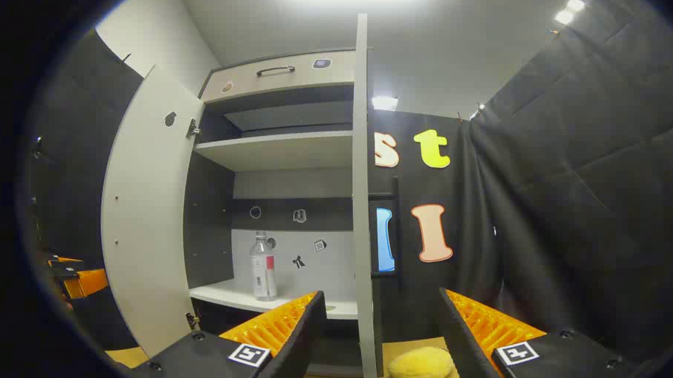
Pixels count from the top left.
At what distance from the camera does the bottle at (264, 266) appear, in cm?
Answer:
approx. 56.1 cm
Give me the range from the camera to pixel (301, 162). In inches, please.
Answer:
approx. 30.0 in
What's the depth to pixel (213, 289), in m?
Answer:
approx. 0.593 m
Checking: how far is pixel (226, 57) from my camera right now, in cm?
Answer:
approx. 212.9 cm
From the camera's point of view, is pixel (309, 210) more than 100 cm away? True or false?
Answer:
false
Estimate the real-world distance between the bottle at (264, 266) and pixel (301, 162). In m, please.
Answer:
approx. 0.383 m
